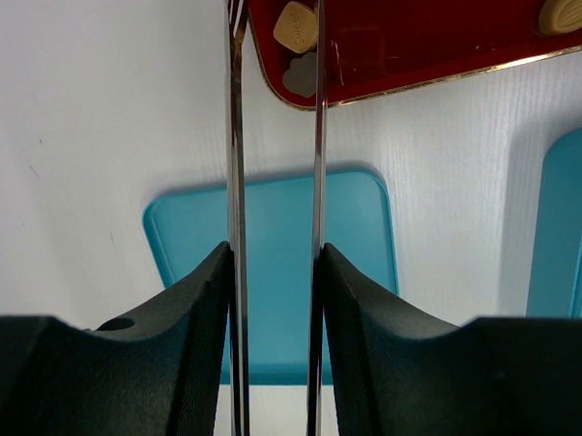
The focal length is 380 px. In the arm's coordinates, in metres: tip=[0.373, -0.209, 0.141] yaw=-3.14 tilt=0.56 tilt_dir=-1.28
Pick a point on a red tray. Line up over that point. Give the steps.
Red tray: pixel (404, 31)
Going straight down, the gripper lands at: (308, 173)
Gap right in the picture ≈ 0.054 m
Gap up in the picture ≈ 0.090 m
Picture right, in the arm's axes = (cos(yaw), sin(yaw)) = (cos(-3.14), sin(-3.14)) = (-1.000, -0.002)
Picture up, in the arm's axes = (-sin(yaw), cos(yaw)) = (0.002, -1.000)
Move = gap right × picture right + gap up × picture up = 0.054 × (-1.000, -0.002) + 0.090 × (0.002, -1.000) = (-0.054, -0.090) m
New position = tip + move = (0.373, -0.209) + (-0.054, -0.090) = (0.319, -0.299) m
Length of the move = √((-0.054)² + (-0.090)²) = 0.105 m
Lined up to begin with (within 0.02 m)? 0.105 ≥ 0.02, so no
